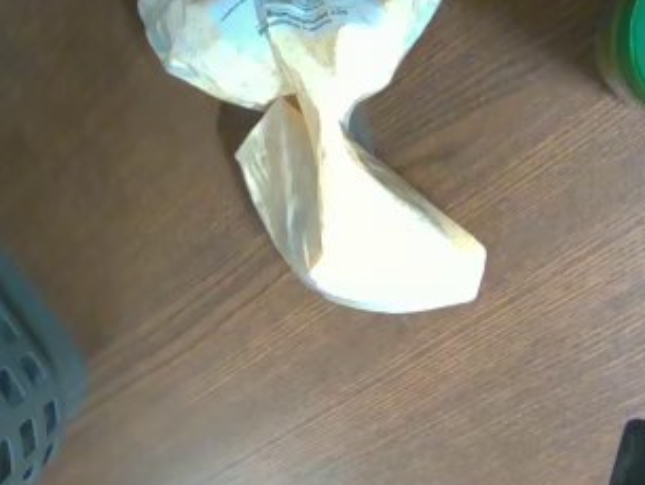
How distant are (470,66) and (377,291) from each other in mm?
114

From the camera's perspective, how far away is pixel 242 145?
361 millimetres

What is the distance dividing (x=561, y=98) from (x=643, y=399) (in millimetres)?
150

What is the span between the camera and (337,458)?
39.5 centimetres

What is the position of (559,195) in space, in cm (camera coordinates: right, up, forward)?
(11.0, 2.2, 33.0)

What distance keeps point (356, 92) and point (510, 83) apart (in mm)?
86

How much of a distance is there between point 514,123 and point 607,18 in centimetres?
5.9

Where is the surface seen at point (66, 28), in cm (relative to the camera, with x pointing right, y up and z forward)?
(-14.4, 12.0, 36.8)

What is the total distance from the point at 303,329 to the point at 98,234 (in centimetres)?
13.3

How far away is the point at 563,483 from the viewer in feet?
1.20

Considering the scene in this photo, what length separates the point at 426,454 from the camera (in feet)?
1.25

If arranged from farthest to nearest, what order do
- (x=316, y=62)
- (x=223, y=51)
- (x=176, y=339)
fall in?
(x=176, y=339) > (x=223, y=51) > (x=316, y=62)

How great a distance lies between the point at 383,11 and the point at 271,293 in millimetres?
166

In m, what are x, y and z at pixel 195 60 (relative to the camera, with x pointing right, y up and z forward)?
(-0.057, 0.081, 0.297)

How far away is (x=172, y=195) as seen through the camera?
378mm

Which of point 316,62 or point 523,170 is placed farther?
point 523,170

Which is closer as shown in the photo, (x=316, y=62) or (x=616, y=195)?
(x=316, y=62)

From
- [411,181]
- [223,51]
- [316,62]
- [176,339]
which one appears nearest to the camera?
[316,62]

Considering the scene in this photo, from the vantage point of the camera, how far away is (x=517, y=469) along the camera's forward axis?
0.37m

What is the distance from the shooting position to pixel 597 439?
356 millimetres

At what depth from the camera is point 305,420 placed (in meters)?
0.39

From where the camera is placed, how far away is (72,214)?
396 mm

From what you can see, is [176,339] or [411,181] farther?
[176,339]
